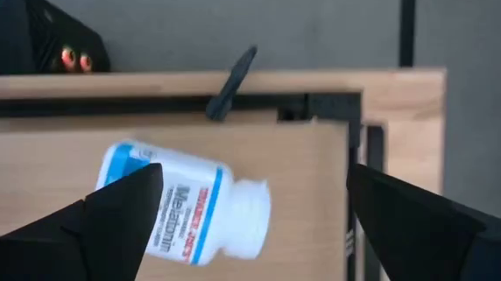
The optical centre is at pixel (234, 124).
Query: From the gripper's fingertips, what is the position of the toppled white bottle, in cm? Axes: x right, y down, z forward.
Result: (-1.8, 2.1, 2.4)
